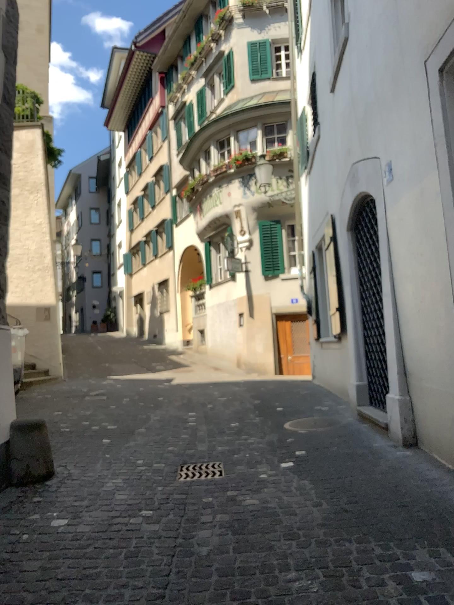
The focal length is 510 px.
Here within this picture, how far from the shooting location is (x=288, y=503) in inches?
129

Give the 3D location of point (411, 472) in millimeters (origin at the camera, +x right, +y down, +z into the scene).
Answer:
(1325, 1242, 3684)

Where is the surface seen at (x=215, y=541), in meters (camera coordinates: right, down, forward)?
(-0.07, 1.32, 2.80)

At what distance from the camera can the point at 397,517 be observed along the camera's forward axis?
2924 millimetres

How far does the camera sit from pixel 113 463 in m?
4.39

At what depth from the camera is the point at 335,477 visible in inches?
146

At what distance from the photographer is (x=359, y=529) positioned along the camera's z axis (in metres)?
2.81

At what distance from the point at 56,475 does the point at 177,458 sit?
1011 millimetres

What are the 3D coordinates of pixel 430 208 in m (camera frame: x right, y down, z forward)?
(1.41, -0.65, 3.56)

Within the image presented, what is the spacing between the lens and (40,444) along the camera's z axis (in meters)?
4.07

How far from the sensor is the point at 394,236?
14.2 feet

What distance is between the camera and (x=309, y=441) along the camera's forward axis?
482cm

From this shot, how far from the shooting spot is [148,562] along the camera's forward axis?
2602 mm

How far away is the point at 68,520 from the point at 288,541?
1388 mm

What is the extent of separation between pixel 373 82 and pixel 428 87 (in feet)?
4.52
